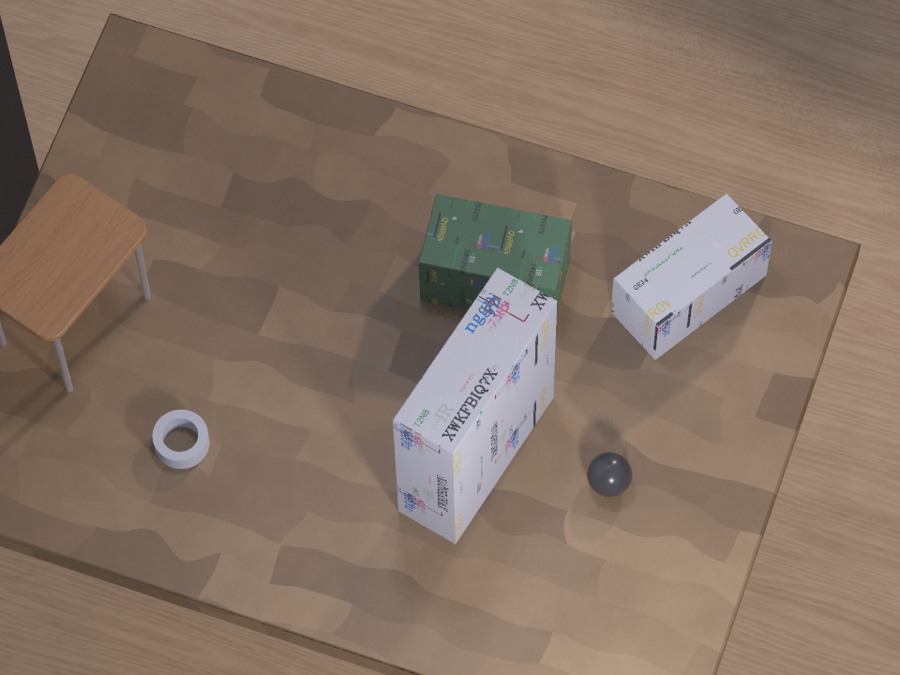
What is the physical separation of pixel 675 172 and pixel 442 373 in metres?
1.05

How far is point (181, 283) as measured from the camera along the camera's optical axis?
10.777 ft

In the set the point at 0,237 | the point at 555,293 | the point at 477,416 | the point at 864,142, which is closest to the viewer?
the point at 477,416

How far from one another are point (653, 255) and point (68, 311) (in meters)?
0.52

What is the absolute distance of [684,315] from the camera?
3.21 m

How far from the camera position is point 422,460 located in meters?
3.05

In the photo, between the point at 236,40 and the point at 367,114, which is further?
the point at 236,40

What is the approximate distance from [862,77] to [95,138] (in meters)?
1.07

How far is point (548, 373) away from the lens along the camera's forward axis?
10.384 ft

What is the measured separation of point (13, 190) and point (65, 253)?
2.004ft

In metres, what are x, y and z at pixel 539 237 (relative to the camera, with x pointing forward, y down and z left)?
(3.211, -0.088, -0.079)

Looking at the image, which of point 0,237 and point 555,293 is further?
point 0,237

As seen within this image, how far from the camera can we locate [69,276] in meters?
3.14

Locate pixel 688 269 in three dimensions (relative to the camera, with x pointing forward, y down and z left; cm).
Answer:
(320.5, -6.0, -21.0)

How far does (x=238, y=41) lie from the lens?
13.437 feet

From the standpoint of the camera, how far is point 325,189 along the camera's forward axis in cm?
332.3

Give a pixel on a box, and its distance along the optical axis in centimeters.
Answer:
(475, 405), 300.8 centimeters

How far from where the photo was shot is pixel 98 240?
124.20 inches
